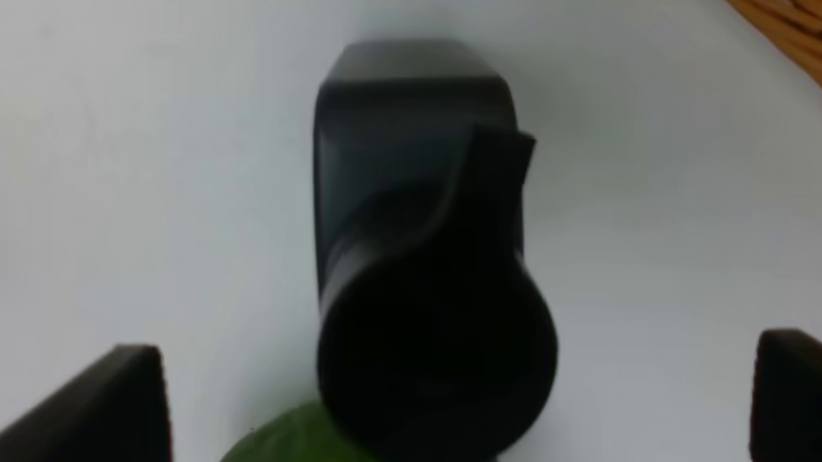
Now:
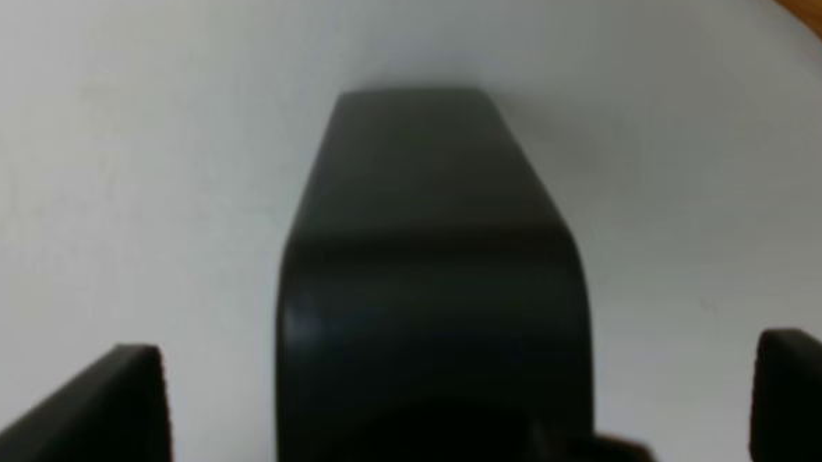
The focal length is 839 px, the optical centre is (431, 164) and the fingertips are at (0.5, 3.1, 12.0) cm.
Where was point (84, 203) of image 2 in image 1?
[139, 135]
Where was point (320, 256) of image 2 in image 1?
[341, 97]
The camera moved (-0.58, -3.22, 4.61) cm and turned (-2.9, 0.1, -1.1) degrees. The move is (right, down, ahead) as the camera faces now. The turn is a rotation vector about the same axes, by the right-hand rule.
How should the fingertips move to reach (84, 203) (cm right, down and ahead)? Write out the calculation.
Same point in image 1: (139, 135)
Lens distortion: small
Without the rotation = (139, 135) rotated by (2.9, -0.1, 1.1) degrees = (137, 87)
Disparity in y = 87 − 203 = -116 px
Pixels from centre = 87 − 164 = -77 px
Depth = (focal length × move down − pixels from centre × move ahead) ÷ disparity = (839 × (-3.22) − (-77) × 4.61) ÷ (-116) = (-2701.58 − (-354.97)) ÷ (-116) = -2346.61 ÷ (-116) = 20.2 cm
Right of the camera = (x − centre x) × depth ÷ focal length = (84 − 431) × 20.2 ÷ 839 = -8.4 cm
Down from the camera = (y − centre y) × depth ÷ focal length = (203 − 164) × 20.2 ÷ 839 = 0.9 cm
From the fingertips = (right, down, depth) − fingertips = (-8.4, 0.9, 20.2) − (0.5, 3.1, 12.0) = (-8.9, -2.2, 8.2) cm
Between the fingers? no
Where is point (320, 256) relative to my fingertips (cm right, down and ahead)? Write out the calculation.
Same point in image 1: (341, 97)
Lens distortion: small
Without the rotation = (341, 97) rotated by (2.9, -0.1, 1.1) degrees = (341, 52)
Disparity in y = 52 − 256 = -204 px
Pixels from centre = 52 − 164 = -112 px
Depth = (focal length × move down − pixels from centre × move ahead) ÷ disparity = (839 × (-3.22) − (-112) × 4.61) ÷ (-204) = (-2701.58 − (-516.32)) ÷ (-204) = -2185.26 ÷ (-204) = 10.7 cm
Right of the camera = (x − centre x) × depth ÷ focal length = (320 − 431) × 10.7 ÷ 839 = -1.4 cm
Down from the camera = (y − centre y) × depth ÷ focal length = (256 − 164) × 10.7 ÷ 839 = 1.2 cm
From the fingertips = (right, down, depth) − fingertips = (-1.4, 1.2, 10.7) − (0.5, 3.1, 12.0) = (-1.9, -1.9, -1.3) cm
Between the fingers? no
